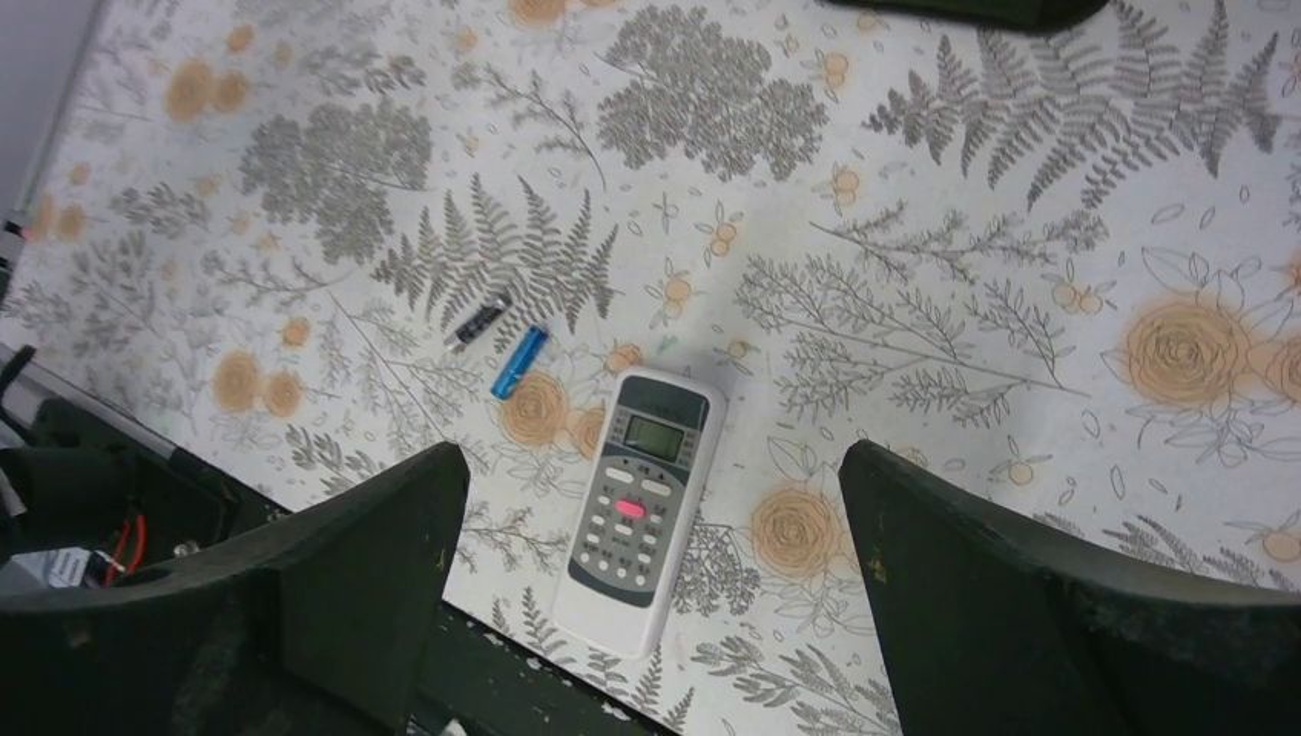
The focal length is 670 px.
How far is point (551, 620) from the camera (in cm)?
33.4
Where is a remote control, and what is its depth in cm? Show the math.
Location: (662, 430)
Opposite edges: (597, 648), (677, 376)
Apparent span = sqrt((677 - 597)^2 + (648 - 376)^2) = 284 px
Actual span: about 13.2 cm
Distance from the camera = focal length * actual span / apparent span = 670 * 13.2 / 284 = 31.1 cm
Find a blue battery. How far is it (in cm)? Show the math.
Location: (517, 367)
Opposite edges: (497, 396), (541, 329)
Apparent span = sqrt((541 - 497)^2 + (396 - 329)^2) = 80 px
Actual span: about 4.2 cm
Distance from the camera = focal length * actual span / apparent span = 670 * 4.2 / 80 = 35.2 cm
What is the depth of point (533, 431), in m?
0.35
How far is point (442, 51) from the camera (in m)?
0.40
